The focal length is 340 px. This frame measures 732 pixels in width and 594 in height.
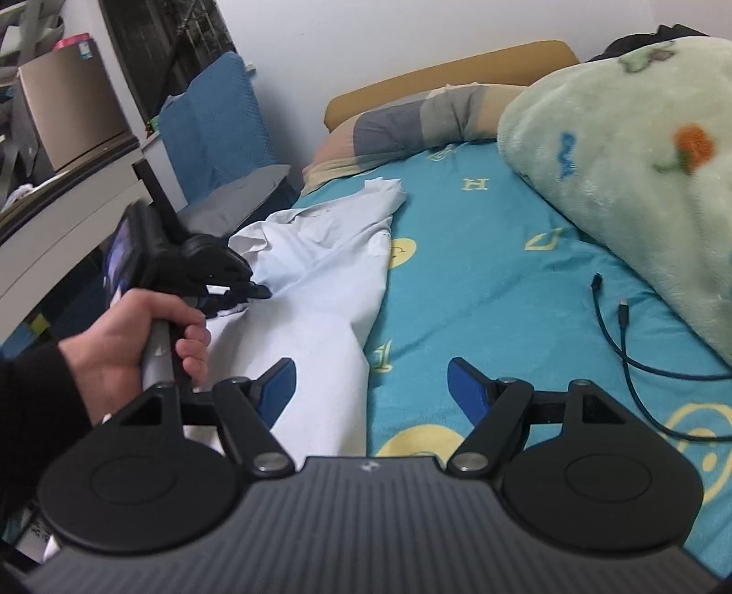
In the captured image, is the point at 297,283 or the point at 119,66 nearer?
the point at 297,283

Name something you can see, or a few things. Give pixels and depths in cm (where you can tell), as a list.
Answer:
- dark cable [622, 338]
- desk [69, 192]
- green fleece blanket [632, 160]: 21.0 cm
- striped pillow [412, 119]: 68.7 cm
- shirt [316, 293]: 37.6 cm
- blue cushion [215, 124]: 110.8 cm

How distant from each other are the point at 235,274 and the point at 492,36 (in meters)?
1.05

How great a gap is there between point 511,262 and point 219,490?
1.104 feet

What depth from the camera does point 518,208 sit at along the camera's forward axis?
41.0 centimetres

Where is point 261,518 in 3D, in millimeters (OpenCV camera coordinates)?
(-18, 37, 42)

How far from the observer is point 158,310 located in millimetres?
222

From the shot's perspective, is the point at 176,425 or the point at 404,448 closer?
the point at 176,425

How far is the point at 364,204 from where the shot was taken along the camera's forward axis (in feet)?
1.61

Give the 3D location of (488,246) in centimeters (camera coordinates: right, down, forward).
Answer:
(13.1, -4.5, 36.8)

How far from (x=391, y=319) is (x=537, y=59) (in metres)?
0.93

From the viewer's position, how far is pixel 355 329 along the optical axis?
0.29 meters

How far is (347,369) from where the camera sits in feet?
0.82

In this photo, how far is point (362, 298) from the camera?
0.33 m

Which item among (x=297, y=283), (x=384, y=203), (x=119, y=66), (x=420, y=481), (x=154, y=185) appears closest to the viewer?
(x=420, y=481)

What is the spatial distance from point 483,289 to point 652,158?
0.660ft

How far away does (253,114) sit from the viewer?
1.01m

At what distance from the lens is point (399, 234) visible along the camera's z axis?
454 millimetres
